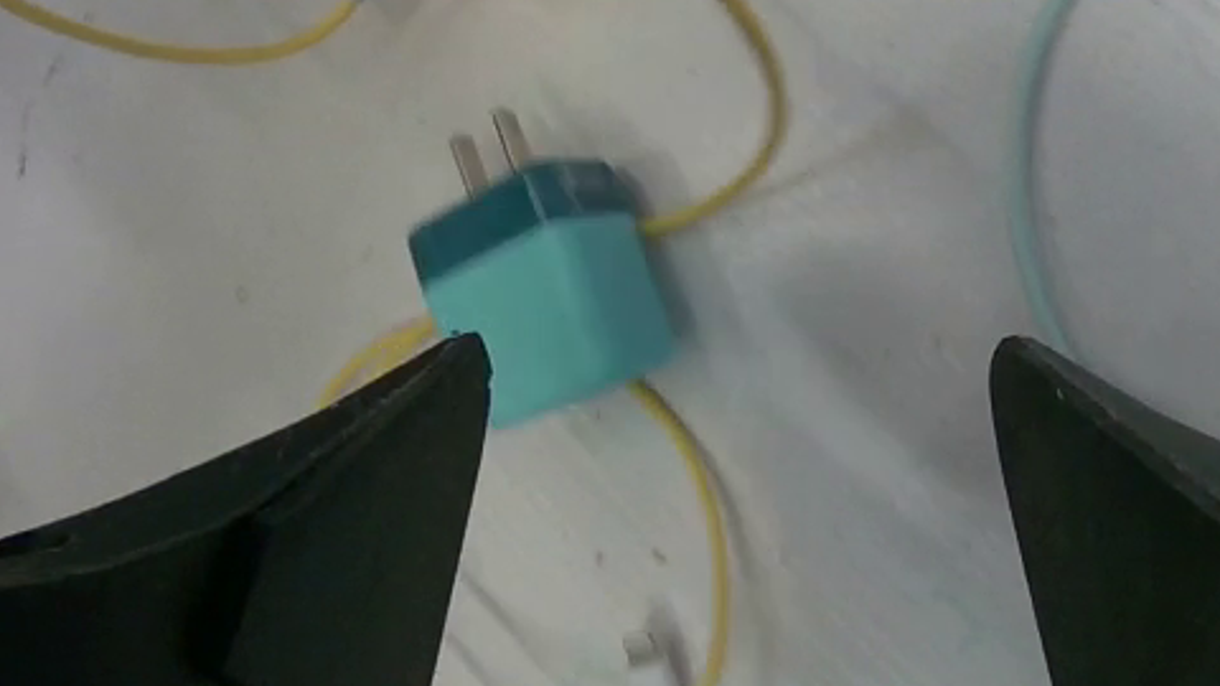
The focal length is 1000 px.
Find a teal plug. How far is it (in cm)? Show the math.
Location: (532, 265)
Endpoints: (426, 294), (636, 224)
Span in pixels = sqrt((636 - 426)**2 + (294 - 224)**2) = 221 px
Actual span ~ 4.2 cm
Depth = focal length * actual span / span in pixels = 1000 * 4.2 / 221 = 19.0 cm
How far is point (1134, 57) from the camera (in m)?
0.169
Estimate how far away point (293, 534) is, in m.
0.087
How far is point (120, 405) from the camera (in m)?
0.289
